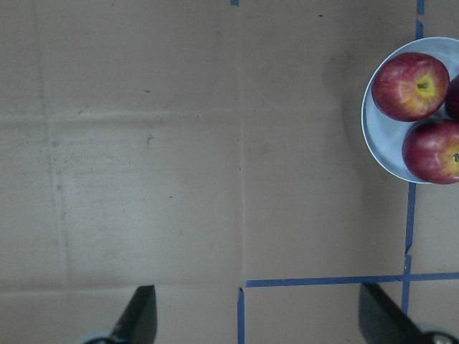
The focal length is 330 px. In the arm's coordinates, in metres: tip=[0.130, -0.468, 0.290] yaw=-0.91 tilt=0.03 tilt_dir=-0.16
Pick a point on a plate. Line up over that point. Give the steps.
Plate: at (384, 132)
Going straight down, the gripper lands at: (236, 197)
Error right in the image ≈ 0.198 m
Error up in the image ≈ 0.083 m
Image right, in the arm's axes = (cos(yaw), sin(yaw)) = (cos(-0.91), sin(-0.91)) = (0.614, -0.790)
Image up, in the arm's axes = (-sin(yaw), cos(yaw)) = (0.790, 0.614)
Move = error right · image right + error up · image up = 0.198 · (0.614, -0.790) + 0.083 · (0.790, 0.614) = (0.187, -0.105) m
Goal = tip + move = (0.130, -0.468) + (0.187, -0.105) = (0.317, -0.573) m
Length of the move = √(0.187² + (-0.105)²) = 0.214 m
Lined up already (within 0.02 m)? 0.214 ≥ 0.02, so no
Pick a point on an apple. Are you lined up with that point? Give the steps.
Apple: at (410, 84)
Going straight down, the gripper lands at: (236, 197)
Error right in the image ≈ 0.193 m
Error up in the image ≈ 0.134 m
Image right, in the arm's axes = (cos(yaw), sin(yaw)) = (cos(-0.91), sin(-0.91)) = (0.614, -0.790)
Image up, in the arm's axes = (-sin(yaw), cos(yaw)) = (0.790, 0.614)
Move = error right · image right + error up · image up = 0.193 · (0.614, -0.790) + 0.134 · (0.790, 0.614) = (0.224, -0.070) m
Goal = tip + move = (0.130, -0.468) + (0.224, -0.070) = (0.354, -0.538) m
Length of the move = √(0.224² + (-0.070)²) = 0.235 m
Lined up (within 0.02 m)? 0.235 ≥ 0.02, so no
